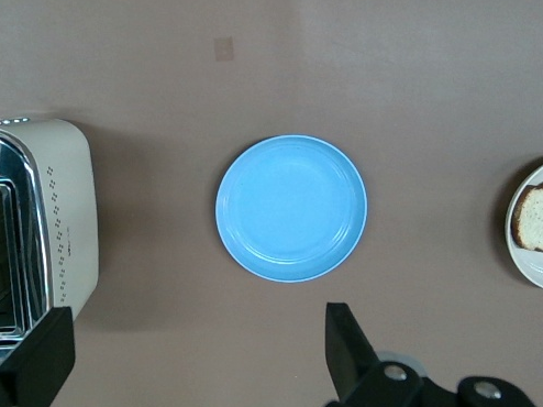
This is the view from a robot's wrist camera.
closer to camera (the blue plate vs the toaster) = the toaster
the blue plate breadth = 7.8 inches
